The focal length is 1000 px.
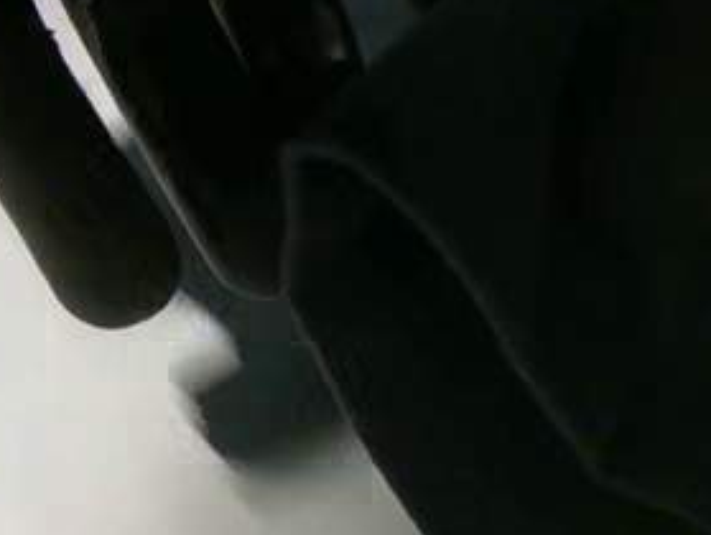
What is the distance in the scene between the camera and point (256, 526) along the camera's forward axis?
0.934ft

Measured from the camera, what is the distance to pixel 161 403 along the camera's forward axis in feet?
1.12

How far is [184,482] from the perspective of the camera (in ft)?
1.02

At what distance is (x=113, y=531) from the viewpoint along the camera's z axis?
31.2 cm

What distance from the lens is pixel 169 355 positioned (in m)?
0.36

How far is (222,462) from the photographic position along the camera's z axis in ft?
1.00

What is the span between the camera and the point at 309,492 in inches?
11.10

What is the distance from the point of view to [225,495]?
0.975 feet

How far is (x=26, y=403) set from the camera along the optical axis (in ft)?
1.25
